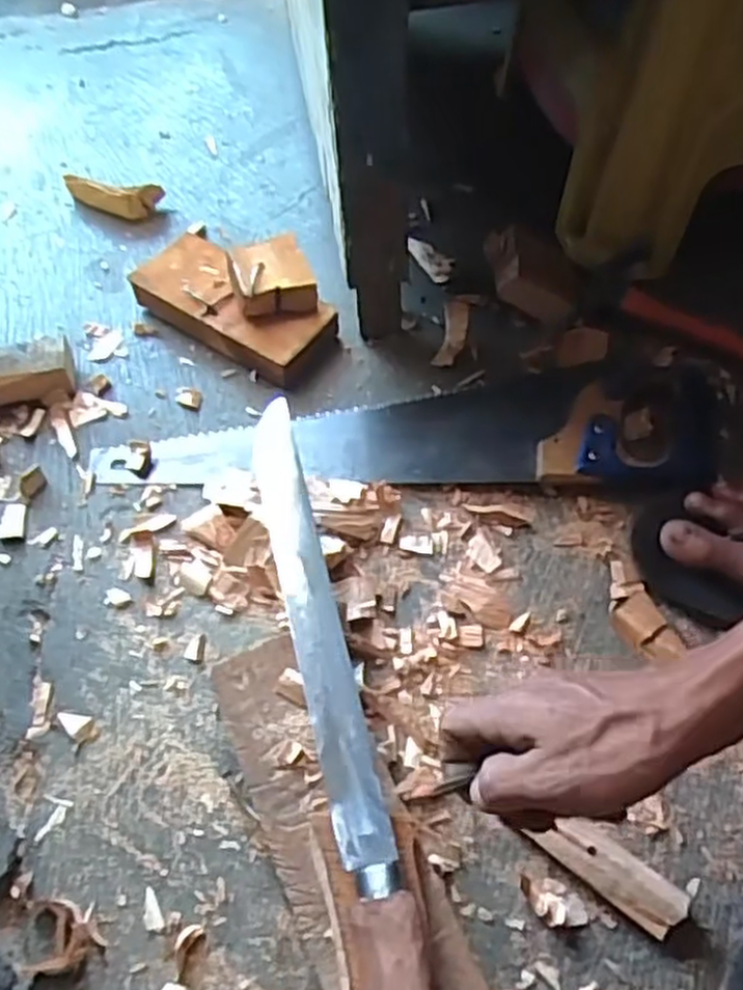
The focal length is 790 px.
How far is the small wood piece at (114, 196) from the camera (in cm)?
79.4
